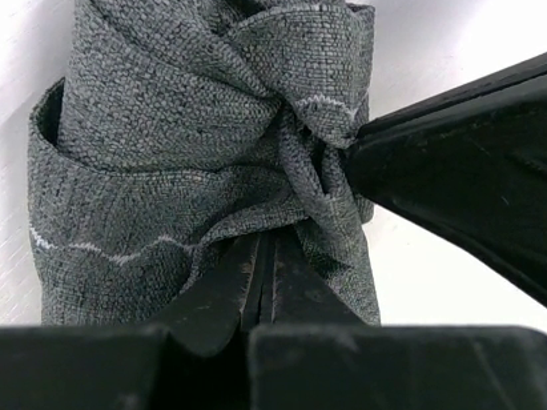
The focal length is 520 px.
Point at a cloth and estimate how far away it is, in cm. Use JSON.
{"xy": [205, 112], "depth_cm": 10.2}
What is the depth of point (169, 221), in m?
0.113
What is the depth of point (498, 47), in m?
0.182
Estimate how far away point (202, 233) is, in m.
0.120
